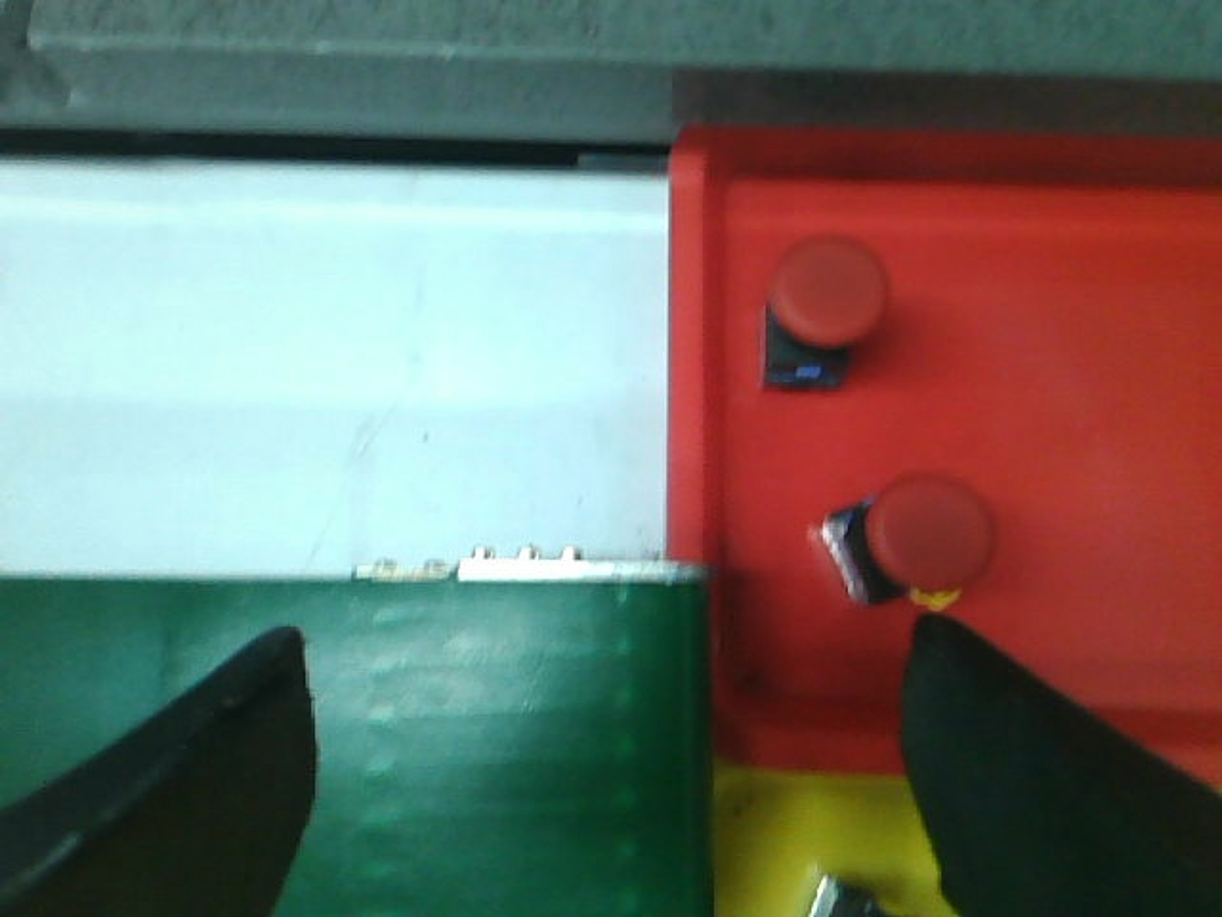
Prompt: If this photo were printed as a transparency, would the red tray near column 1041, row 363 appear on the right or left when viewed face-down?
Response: left

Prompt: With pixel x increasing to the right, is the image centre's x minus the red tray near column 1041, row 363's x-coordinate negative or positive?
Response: negative

